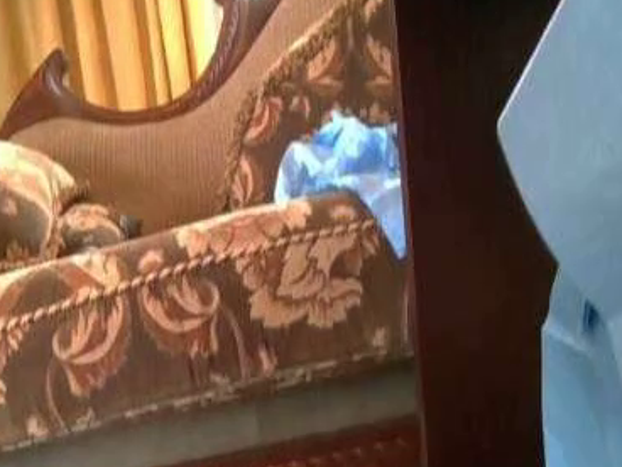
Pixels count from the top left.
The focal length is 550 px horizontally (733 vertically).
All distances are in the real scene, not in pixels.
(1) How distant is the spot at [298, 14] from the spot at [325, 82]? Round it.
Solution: Roughly 0.4 m.
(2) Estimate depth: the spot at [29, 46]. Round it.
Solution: Roughly 2.4 m.
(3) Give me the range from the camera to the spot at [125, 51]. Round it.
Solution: Roughly 2.5 m.
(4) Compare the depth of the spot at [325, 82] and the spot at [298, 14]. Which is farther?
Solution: The spot at [298, 14].
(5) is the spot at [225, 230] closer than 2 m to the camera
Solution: Yep.
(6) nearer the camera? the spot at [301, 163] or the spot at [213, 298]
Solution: The spot at [213, 298].
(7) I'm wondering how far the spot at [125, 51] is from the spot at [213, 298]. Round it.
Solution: Roughly 1.9 m.
